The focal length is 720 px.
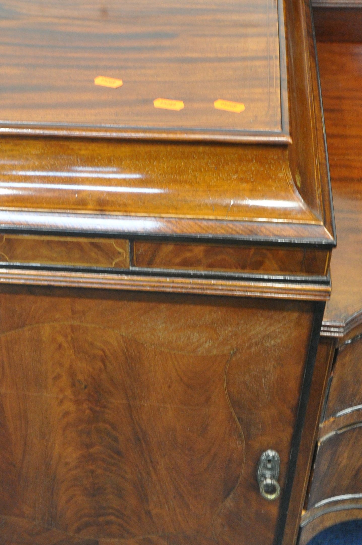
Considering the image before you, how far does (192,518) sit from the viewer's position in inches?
27.7

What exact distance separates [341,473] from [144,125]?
49 cm

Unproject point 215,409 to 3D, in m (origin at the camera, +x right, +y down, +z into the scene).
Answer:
(0.03, 0.11, 0.61)

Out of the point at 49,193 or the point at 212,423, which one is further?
the point at 212,423

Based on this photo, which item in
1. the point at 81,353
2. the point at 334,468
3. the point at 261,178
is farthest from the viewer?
the point at 334,468

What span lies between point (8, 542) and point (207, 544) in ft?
0.69

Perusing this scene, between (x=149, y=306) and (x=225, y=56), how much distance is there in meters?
0.20

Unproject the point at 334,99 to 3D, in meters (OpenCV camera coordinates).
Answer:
(0.16, -0.18, 0.77)

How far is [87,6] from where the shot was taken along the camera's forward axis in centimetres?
59

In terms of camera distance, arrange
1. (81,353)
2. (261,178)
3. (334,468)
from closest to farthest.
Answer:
(261,178) < (81,353) < (334,468)

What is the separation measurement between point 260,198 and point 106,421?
0.26 meters

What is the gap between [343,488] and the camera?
818mm

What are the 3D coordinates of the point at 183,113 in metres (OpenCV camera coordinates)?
(0.00, -0.11, 0.50)

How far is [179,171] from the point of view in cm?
49

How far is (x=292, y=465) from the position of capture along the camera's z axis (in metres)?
0.64

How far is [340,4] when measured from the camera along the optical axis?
2.65 feet

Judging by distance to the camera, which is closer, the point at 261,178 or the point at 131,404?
the point at 261,178

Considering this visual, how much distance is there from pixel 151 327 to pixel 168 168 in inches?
5.1

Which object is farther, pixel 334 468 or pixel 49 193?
pixel 334 468

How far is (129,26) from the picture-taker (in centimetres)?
57

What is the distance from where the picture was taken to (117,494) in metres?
0.69

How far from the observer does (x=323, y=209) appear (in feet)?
1.63

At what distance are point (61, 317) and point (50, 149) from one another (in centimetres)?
13
